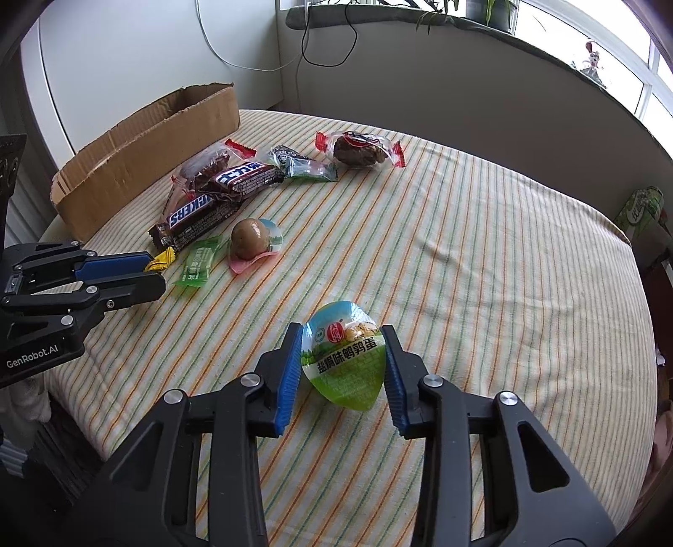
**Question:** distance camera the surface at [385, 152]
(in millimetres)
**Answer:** I'd estimate 207 mm.

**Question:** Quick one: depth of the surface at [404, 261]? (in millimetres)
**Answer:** It's about 167 mm away.

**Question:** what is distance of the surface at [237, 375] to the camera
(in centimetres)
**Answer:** Somewhere near 12.1 cm.

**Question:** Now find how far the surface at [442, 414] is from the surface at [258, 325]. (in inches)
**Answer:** Estimated: 4.2 in.

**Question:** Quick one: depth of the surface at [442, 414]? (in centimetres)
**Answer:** About 6.1 cm from the camera.

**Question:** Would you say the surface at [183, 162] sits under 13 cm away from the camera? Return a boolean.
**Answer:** False

